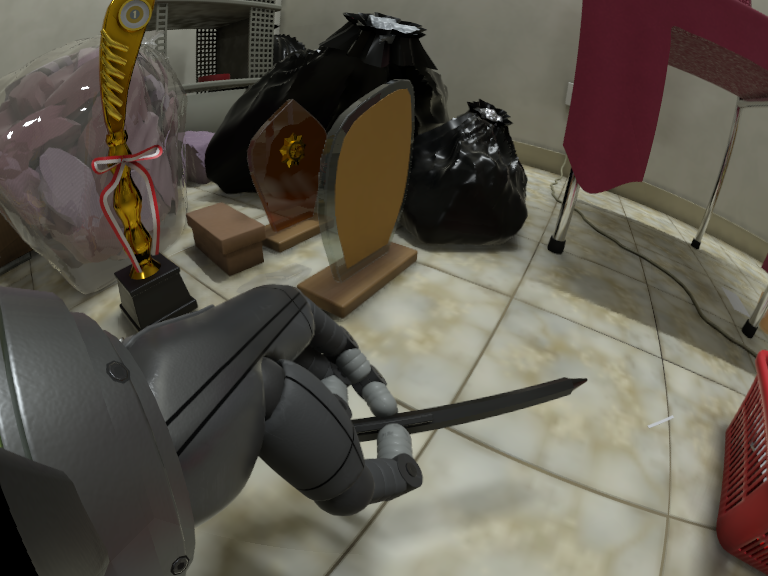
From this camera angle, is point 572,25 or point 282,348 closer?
point 282,348

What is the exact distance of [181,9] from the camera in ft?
1.93

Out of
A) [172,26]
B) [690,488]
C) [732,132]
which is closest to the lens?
[690,488]

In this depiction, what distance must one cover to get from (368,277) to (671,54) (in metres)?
0.75

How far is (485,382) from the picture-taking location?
26.3 centimetres

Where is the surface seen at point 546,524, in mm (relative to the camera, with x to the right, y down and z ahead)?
(101, 148, 159)

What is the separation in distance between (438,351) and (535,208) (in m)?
0.53

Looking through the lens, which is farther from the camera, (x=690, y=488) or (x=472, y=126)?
(x=472, y=126)

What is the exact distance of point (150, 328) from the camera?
0.06 metres

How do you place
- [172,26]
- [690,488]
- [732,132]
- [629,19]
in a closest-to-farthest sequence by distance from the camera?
[690,488] → [629,19] → [732,132] → [172,26]

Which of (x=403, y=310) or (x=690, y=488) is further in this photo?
(x=403, y=310)

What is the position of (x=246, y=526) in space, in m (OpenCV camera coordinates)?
(-0.080, 0.138, 0.152)

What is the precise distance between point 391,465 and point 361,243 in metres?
0.27

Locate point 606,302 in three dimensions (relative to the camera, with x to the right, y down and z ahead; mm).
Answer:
(291, 19, 378)

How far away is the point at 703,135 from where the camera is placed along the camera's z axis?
2.266 feet

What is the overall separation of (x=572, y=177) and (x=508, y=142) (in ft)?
0.46

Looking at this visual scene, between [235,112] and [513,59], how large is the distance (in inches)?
38.71

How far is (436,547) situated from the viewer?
0.498ft

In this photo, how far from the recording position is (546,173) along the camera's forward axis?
1050 mm

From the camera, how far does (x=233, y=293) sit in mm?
342

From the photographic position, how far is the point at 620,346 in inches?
12.05

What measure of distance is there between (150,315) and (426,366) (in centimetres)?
26.0

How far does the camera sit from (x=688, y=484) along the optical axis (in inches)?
6.34
